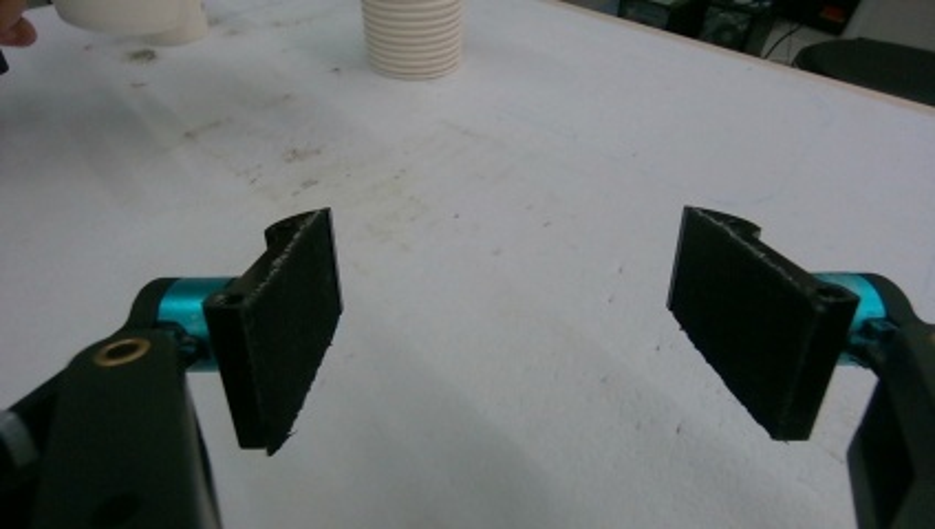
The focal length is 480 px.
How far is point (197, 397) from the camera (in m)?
0.17
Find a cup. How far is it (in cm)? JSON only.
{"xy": [411, 27], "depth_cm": 32.5}
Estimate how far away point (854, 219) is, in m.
0.24
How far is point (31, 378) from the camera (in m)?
0.17
